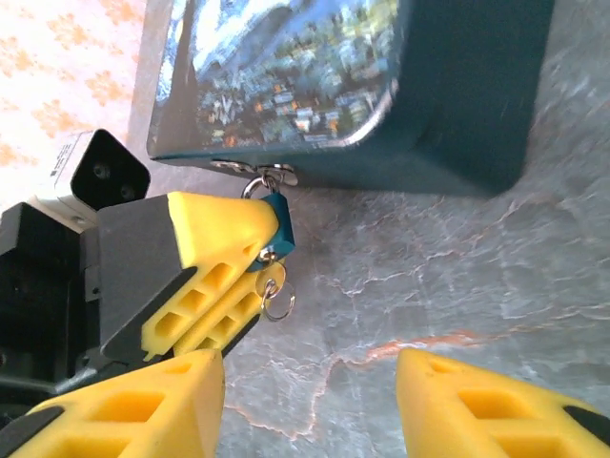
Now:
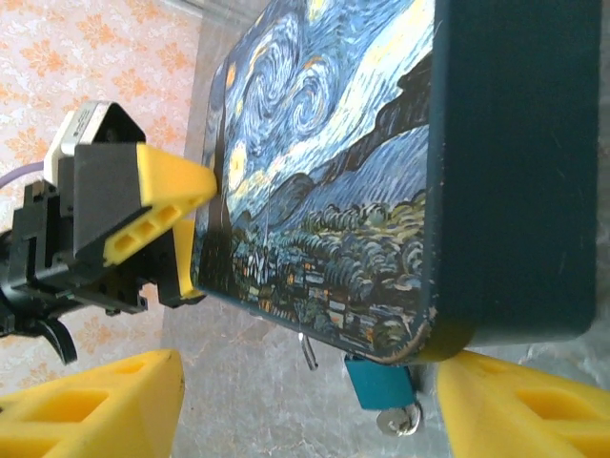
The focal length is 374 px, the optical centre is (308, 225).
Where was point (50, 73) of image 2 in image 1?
out of view
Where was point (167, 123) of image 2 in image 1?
[111, 79]
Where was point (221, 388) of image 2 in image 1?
hidden
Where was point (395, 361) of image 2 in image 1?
moved
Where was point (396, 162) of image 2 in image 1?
out of view
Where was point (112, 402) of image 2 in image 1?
on the gripper
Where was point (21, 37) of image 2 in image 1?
out of view
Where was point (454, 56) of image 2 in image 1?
out of view
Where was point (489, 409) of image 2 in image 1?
on the gripper
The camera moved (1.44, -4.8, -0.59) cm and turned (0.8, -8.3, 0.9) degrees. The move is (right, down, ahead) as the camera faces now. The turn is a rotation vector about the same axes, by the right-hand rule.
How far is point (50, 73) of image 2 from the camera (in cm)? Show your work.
Match in image 1: out of view, so can't triangulate
Depth ≈ 57.9 cm
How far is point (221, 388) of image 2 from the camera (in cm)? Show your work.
Match in image 1: hidden, so can't triangulate
Depth ≈ 35.1 cm
